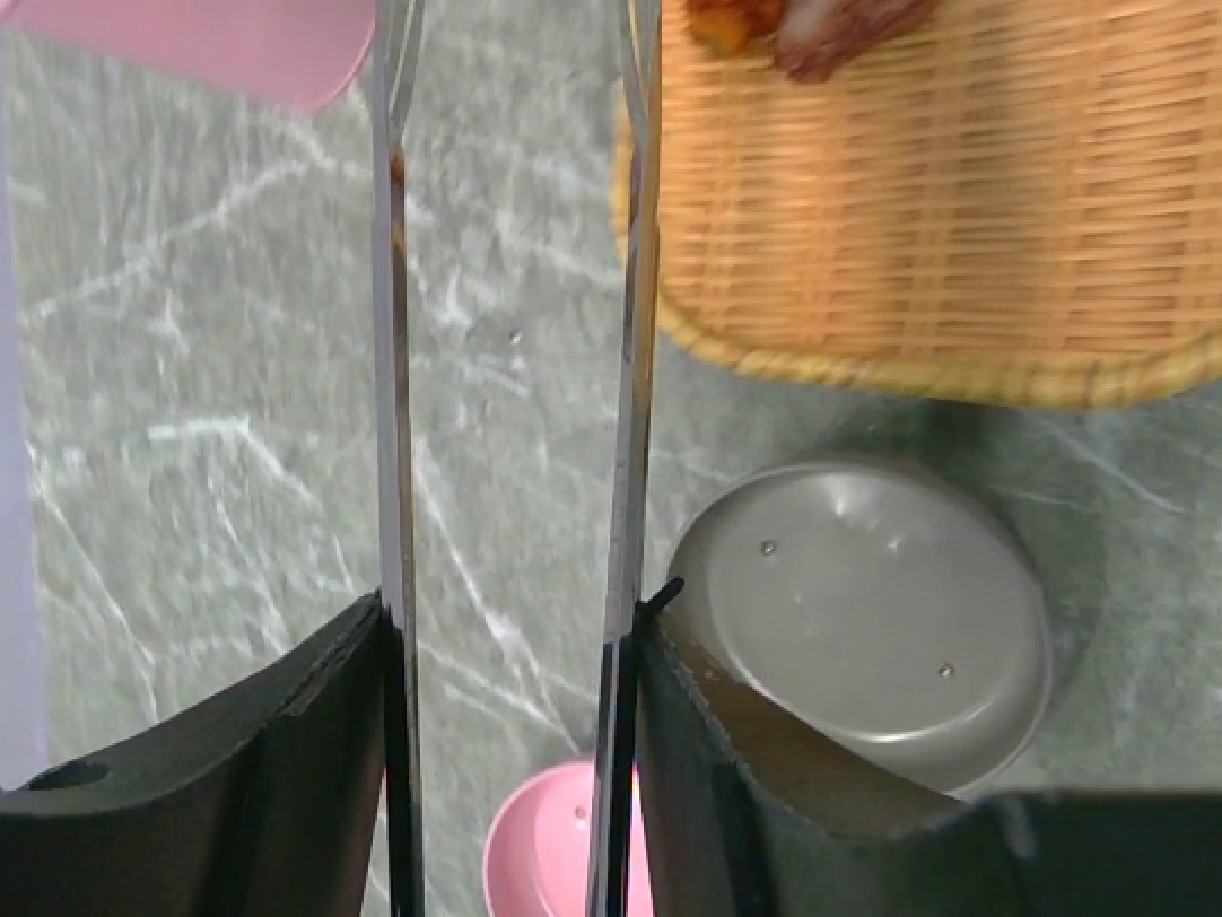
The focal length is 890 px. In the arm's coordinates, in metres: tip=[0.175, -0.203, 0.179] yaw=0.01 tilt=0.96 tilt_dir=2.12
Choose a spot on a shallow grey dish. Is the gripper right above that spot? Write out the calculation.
Shallow grey dish: at (852, 586)
Spot straight below the gripper: (842, 526)
Error right in the picture ≈ 0.003 m
Error up in the picture ≈ -0.019 m
Picture right, in the arm's axes = (cos(yaw), sin(yaw)) = (cos(0.01), sin(0.01)) = (1.000, 0.010)
Picture up, in the arm's axes = (-sin(yaw), cos(yaw)) = (-0.010, 1.000)
Move = error right · picture right + error up · picture up = 0.003 · (1.000, 0.010) + (-0.019) · (-0.010, 1.000) = (0.003, -0.019) m
New position = tip + move = (0.175, -0.203) + (0.003, -0.019) = (0.178, -0.222) m
Distance to move = √(0.003² + (-0.019)²) = 0.019 m
Lined up (within 0.02 m)? 0.019 < 0.02, so yes
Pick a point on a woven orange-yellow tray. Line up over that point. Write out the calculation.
Woven orange-yellow tray: at (1017, 211)
Spot straight below the gripper: (842, 526)
Error right in the picture ≈ 0.047 m
Error up in the picture ≈ 0.091 m
Picture right, in the arm's axes = (cos(yaw), sin(yaw)) = (cos(0.01), sin(0.01)) = (1.000, 0.010)
Picture up, in the arm's axes = (-sin(yaw), cos(yaw)) = (-0.010, 1.000)
Move = error right · picture right + error up · picture up = 0.047 · (1.000, 0.010) + 0.091 · (-0.010, 1.000) = (0.046, 0.091) m
New position = tip + move = (0.175, -0.203) + (0.046, 0.091) = (0.221, -0.112) m
Distance to move = √(0.046² + 0.091²) = 0.102 m
Lined up before moving (within 0.02 m)? 0.102 ≥ 0.02, so no
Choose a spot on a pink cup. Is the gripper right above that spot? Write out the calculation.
Pink cup: at (278, 32)
Spot straight below the gripper: (842, 526)
Error right in the picture ≈ -0.221 m
Error up in the picture ≈ 0.189 m
Picture right, in the arm's axes = (cos(yaw), sin(yaw)) = (cos(0.01), sin(0.01)) = (1.000, 0.010)
Picture up, in the arm's axes = (-sin(yaw), cos(yaw)) = (-0.010, 1.000)
Move = error right · picture right + error up · picture up = -0.221 · (1.000, 0.010) + 0.189 · (-0.010, 1.000) = (-0.223, 0.187) m
New position = tip + move = (0.175, -0.203) + (-0.223, 0.187) = (-0.048, -0.016) m
Distance to move = √((-0.223)² + 0.187²) = 0.291 m
Lined up (within 0.02 m)? 0.291 ≥ 0.02, so no
